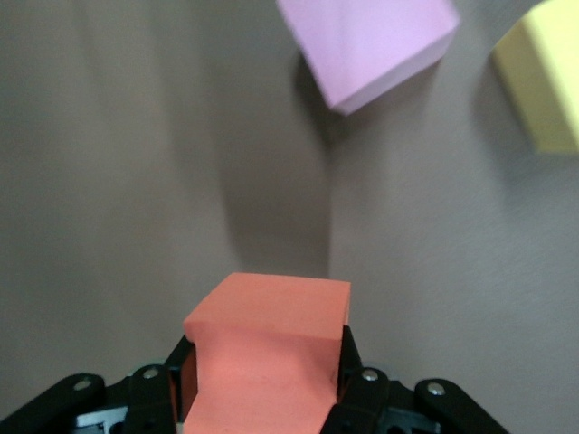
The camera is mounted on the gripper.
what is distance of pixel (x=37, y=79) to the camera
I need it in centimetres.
approximately 28.8 centimetres

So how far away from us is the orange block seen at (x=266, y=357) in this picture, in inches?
approximately 5.0 inches

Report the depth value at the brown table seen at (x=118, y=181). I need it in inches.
approximately 11.3 inches

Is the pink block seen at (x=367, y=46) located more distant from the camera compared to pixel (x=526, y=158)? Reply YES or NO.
NO

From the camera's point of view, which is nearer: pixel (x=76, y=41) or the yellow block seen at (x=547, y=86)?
the yellow block seen at (x=547, y=86)

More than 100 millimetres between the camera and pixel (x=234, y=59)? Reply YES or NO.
YES

